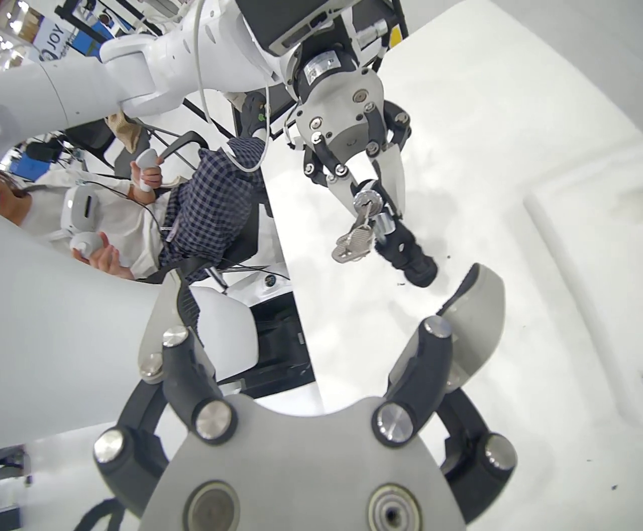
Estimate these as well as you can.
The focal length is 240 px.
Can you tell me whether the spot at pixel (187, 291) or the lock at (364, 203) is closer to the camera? The spot at pixel (187, 291)
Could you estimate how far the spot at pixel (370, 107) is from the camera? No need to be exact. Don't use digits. Seventeen centimetres
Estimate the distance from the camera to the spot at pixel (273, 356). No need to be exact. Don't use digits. Eighty-six centimetres
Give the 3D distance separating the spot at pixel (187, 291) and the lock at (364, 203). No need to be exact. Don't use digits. Twelve centimetres
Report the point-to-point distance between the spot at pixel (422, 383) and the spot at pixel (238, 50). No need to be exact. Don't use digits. Thirty-four centimetres
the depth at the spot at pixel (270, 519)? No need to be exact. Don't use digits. Four centimetres
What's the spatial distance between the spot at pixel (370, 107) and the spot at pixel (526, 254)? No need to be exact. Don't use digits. Thirty-two centimetres
